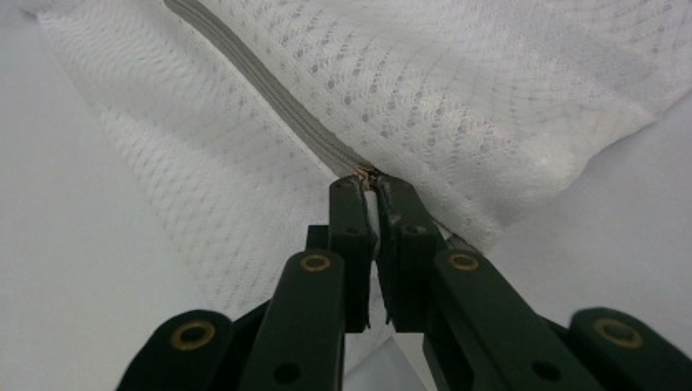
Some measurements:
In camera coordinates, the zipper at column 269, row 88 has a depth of 5.2 in.
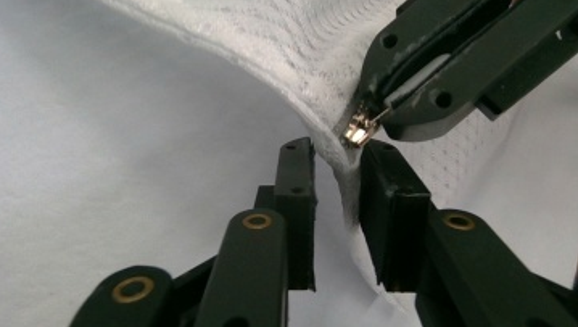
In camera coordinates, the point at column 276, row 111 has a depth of 5.4 in.
